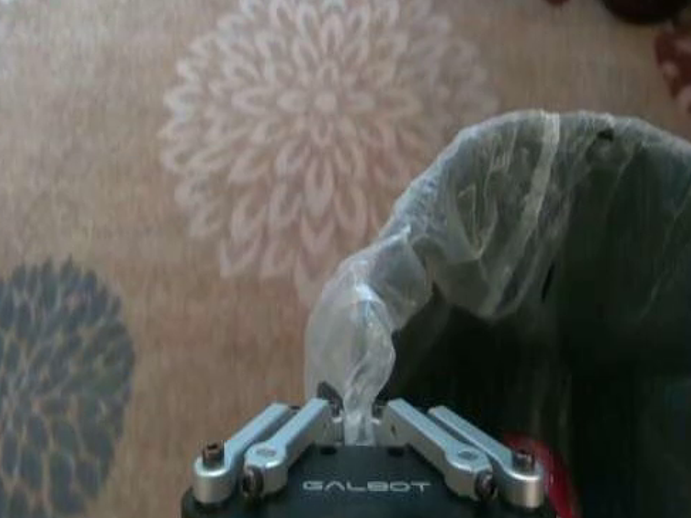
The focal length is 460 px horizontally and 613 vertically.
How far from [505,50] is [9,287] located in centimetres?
69.0

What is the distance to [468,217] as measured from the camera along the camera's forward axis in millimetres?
231

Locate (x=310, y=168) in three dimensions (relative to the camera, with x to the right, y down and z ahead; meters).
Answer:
(-0.045, -0.088, 0.582)

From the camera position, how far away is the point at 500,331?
26.7cm

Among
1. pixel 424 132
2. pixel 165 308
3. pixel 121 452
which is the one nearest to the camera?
pixel 121 452

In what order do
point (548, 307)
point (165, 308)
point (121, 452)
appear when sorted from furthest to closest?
point (165, 308) → point (121, 452) → point (548, 307)

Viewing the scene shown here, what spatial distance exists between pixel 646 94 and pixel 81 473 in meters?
0.750

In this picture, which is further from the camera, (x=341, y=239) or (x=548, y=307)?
(x=341, y=239)

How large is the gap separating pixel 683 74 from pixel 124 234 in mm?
751

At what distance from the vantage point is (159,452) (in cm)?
45.9

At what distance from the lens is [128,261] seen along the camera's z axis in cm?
55.2

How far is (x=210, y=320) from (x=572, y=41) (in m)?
0.563

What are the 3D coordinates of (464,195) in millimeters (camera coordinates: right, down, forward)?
(60, -25, 232)

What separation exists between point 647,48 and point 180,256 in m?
0.659

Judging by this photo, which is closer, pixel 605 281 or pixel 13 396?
pixel 605 281

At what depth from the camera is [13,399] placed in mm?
490

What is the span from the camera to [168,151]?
630mm

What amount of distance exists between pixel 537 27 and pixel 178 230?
54.4 cm

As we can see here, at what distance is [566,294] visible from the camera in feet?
0.850

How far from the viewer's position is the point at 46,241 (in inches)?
22.49

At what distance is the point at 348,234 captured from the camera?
1.750 ft

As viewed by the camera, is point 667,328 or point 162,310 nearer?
point 667,328

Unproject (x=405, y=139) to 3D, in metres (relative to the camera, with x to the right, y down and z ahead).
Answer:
(0.075, -0.115, 0.585)
